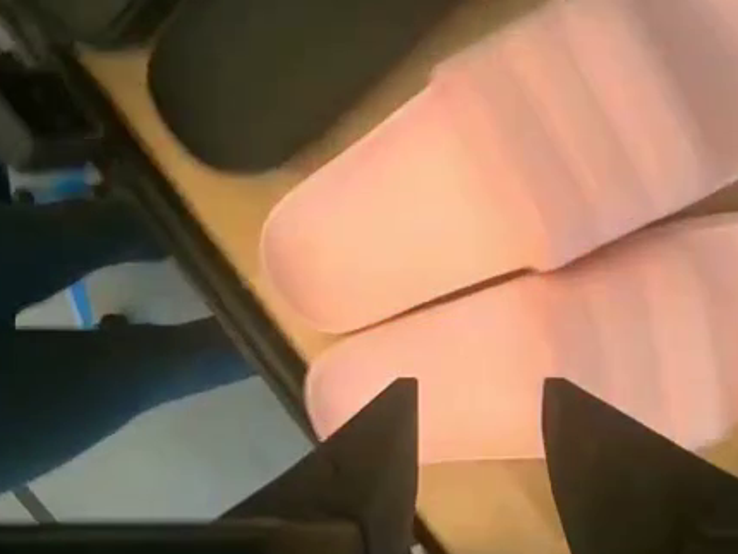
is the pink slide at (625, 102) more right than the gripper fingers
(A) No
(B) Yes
B
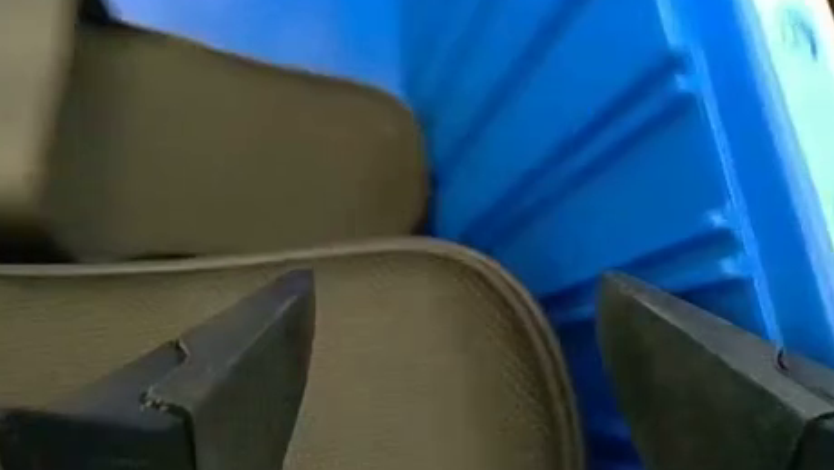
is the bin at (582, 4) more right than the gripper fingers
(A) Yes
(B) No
A
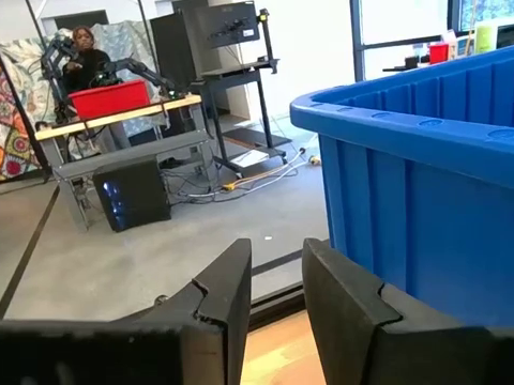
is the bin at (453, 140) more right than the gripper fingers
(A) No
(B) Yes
B
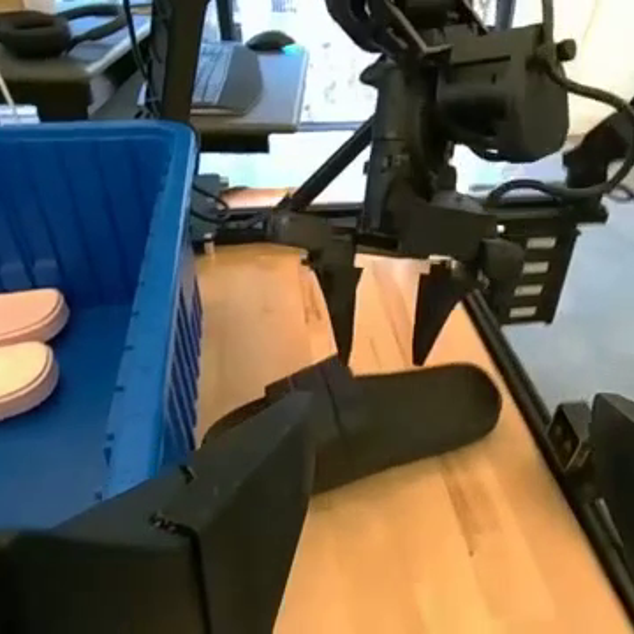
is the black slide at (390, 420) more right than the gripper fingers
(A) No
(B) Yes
A
